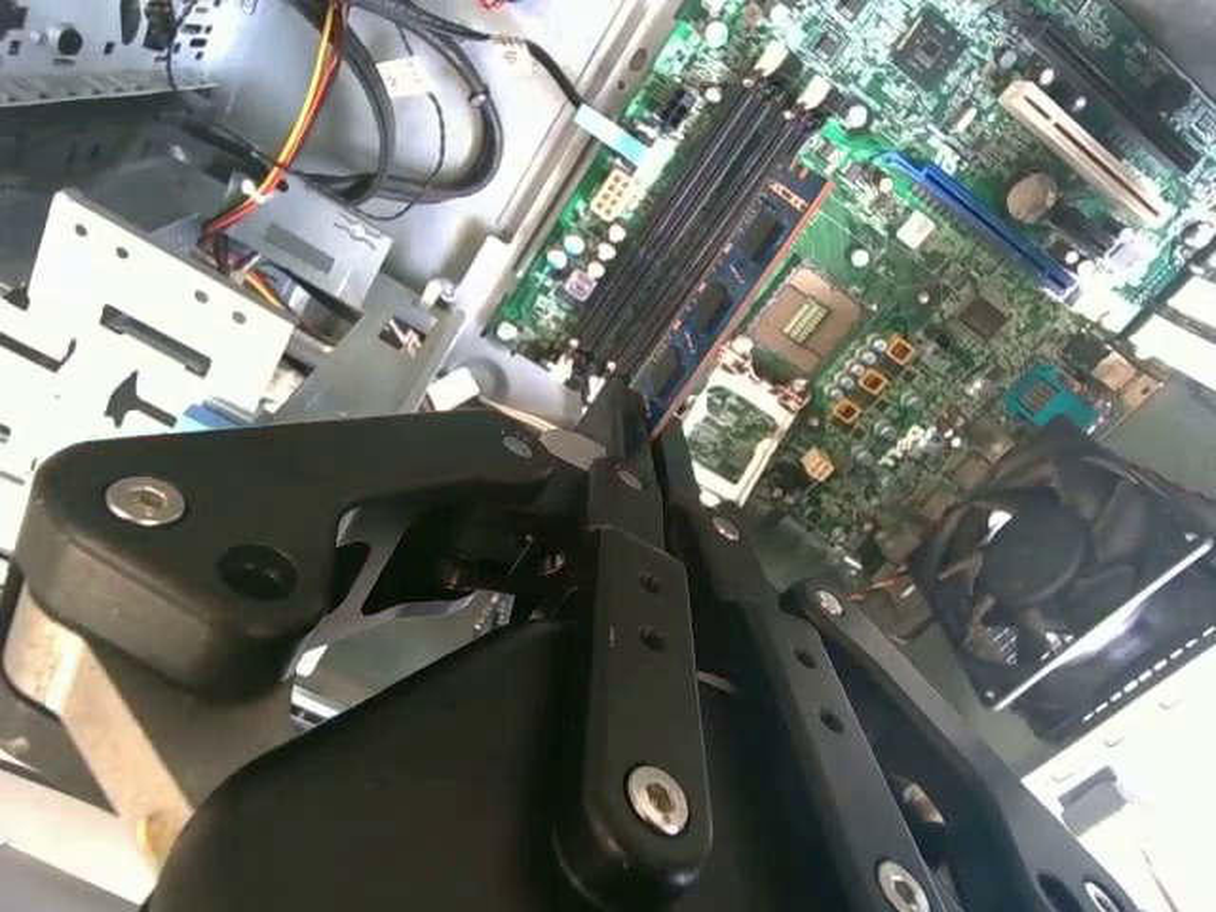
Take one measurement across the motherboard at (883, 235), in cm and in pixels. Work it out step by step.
Real span ≈ 25.0 cm
Edges: (650, 78), (1137, 406)
Span in the image = sqrt((1137 - 650)^2 + (406 - 78)^2) = 587 px
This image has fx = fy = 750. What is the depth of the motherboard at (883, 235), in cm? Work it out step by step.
Distance from the camera = focal length * real span / span in the image = 750 * 25.0 / 587 = 31.9 cm
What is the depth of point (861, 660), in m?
0.102
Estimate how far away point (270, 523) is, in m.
0.076
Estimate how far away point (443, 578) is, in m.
0.108
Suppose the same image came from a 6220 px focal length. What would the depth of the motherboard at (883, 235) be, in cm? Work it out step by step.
Distance from the camera = focal length * real span / span in the image = 6220 * 25.0 / 587 = 264.9 cm
